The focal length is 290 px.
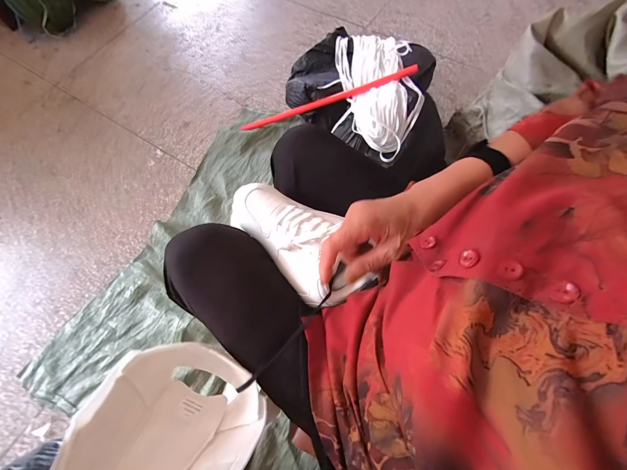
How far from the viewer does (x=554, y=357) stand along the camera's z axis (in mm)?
140

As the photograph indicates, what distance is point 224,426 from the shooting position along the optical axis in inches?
13.39

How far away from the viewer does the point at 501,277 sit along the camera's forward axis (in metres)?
0.17

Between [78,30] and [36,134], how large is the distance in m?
0.63

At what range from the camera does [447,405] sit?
0.507 feet

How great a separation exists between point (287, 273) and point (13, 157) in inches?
53.16

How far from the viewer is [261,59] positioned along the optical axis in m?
1.24

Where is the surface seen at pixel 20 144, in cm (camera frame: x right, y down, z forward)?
(-112.9, -34.9, 110.9)

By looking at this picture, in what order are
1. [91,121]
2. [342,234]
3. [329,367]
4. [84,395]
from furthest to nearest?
[91,121] → [84,395] → [329,367] → [342,234]

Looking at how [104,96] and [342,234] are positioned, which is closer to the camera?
[342,234]

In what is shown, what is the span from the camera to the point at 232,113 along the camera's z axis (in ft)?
3.67

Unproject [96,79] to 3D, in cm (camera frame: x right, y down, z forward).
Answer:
(-93.3, -66.7, 123.5)

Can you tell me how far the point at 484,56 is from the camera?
3.968 ft

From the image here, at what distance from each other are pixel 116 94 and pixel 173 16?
1.708 feet

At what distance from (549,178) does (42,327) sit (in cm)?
118.7

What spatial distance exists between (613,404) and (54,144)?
154.6 cm

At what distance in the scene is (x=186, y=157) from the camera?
1.05 meters

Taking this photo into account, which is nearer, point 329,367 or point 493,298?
point 493,298

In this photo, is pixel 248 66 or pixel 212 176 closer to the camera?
pixel 212 176

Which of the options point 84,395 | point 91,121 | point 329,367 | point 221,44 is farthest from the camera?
point 221,44

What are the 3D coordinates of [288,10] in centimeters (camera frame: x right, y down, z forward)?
(-12.1, -106.7, 136.6)

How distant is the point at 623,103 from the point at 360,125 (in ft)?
2.18

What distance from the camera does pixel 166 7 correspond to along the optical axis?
1.42 m
